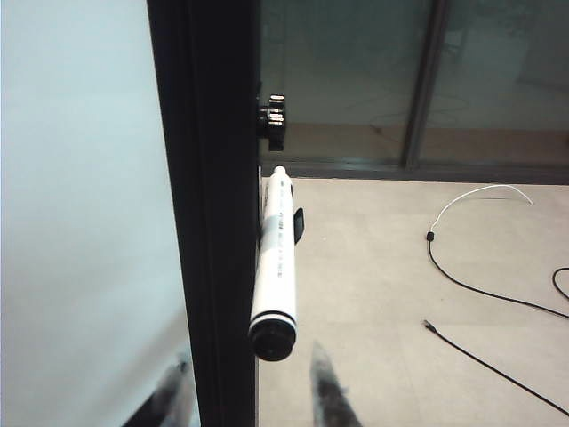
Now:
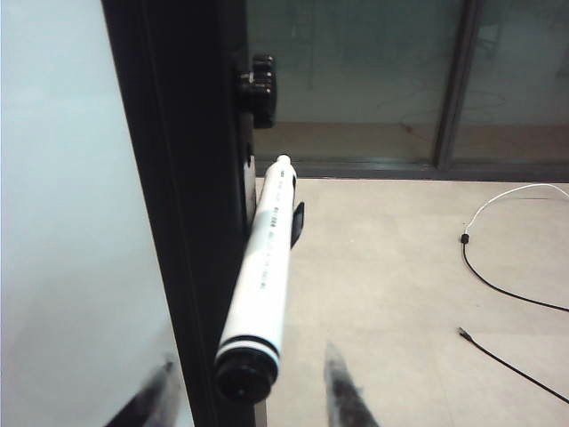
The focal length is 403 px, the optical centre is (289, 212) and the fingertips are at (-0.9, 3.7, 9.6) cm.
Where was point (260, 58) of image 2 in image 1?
[275, 97]
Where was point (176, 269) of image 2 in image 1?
[196, 266]
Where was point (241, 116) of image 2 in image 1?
[259, 142]
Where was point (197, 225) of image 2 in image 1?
[221, 229]
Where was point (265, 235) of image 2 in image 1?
[275, 235]
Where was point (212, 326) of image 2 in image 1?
[226, 324]
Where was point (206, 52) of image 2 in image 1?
[238, 96]
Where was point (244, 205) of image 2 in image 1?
[258, 213]
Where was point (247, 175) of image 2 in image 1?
[260, 188]
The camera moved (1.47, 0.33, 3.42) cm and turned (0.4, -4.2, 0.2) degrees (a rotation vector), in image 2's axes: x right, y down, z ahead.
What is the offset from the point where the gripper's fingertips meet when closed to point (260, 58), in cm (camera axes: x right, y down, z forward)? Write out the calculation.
In image 1: (275, 97)
Lens distortion: small
With the camera's turn undone = (275, 97) rotated by (-0.4, 4.2, -0.2) degrees = (304, 100)
Shift in x = 304 - 260 = 44 px
Pixels from centre = 304 - 289 = 15 px
Depth = (focal length × move right - pixels from centre × move ahead) / shift = (403 × 1.47 - 15 × 3.42) / 44 = (592.41 - 51.3) / 44 = 541.11 / 44 = 12.3 cm
Right of the camera = (x - centre x) × depth / focal length = (260 - 289) × 12.3 / 403 = -0.9 cm
Down from the camera = (y - centre y) × depth / focal length = (58 - 212) × 12.3 / 403 = -4.7 cm
Offset = (right, down, depth) - fingertips = (-0.9, -4.7, 12.3) - (-0.9, 3.7, 9.6) = (0.0, -8.4, 2.7) cm
Is that point where the fingertips would close? no
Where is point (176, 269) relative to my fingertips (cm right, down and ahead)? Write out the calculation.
In image 1: (196, 266)
Lens distortion: small
With the camera's turn undone = (196, 266) rotated by (-0.4, 4.2, -0.2) degrees = (227, 268)
Shift in x = 227 - 176 = 51 px
Pixels from centre = 227 - 289 = -62 px
Depth = (focal length × move right - pixels from centre × move ahead) / shift = (403 × 1.47 - (-62) × 3.42) / 51 = (592.41 - (-212.04)) / 51 = 804.45 / 51 = 15.8 cm
Right of the camera = (x - centre x) × depth / focal length = (176 - 289) × 15.8 / 403 = -4.4 cm
Down from the camera = (y - centre y) × depth / focal length = (269 - 212) × 15.8 / 403 = 2.2 cm
Offset = (right, down, depth) - fingertips = (-4.4, 2.2, 15.8) - (-0.9, 3.7, 9.6) = (-3.5, -1.5, 6.2) cm
Is that point where the fingertips would close? no
